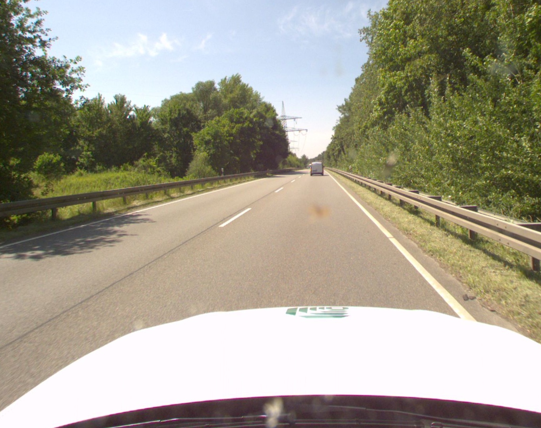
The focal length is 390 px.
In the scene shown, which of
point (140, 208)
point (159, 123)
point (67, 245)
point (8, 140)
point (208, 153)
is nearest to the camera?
point (67, 245)

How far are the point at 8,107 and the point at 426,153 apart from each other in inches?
542

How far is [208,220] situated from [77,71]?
251 inches

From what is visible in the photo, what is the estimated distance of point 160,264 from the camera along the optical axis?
6.36 m

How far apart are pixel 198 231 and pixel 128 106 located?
55.6 meters

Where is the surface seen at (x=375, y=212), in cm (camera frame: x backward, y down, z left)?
(-1143, -4, -319)

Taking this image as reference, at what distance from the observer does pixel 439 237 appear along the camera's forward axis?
23.1ft

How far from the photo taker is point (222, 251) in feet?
23.2

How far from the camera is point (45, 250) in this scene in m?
7.95

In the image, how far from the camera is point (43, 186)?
42.9ft

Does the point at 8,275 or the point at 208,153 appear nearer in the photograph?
the point at 8,275

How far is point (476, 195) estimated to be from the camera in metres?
10.9

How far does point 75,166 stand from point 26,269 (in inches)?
2143

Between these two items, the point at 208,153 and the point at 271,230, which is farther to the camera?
the point at 208,153

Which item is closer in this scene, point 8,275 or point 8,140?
point 8,275

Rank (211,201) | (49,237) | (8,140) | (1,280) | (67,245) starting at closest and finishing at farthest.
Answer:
(1,280) → (67,245) → (49,237) → (8,140) → (211,201)

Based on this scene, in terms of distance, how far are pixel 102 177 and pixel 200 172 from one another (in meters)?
19.5

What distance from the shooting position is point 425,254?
6136mm

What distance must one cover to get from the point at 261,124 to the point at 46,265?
183ft

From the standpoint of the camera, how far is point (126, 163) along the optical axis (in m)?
57.9

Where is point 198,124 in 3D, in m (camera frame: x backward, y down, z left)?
(-59.66, -13.65, 10.83)

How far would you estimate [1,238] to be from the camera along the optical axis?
9.37m

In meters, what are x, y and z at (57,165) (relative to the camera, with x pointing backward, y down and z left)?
(-50.34, -6.20, 25.88)
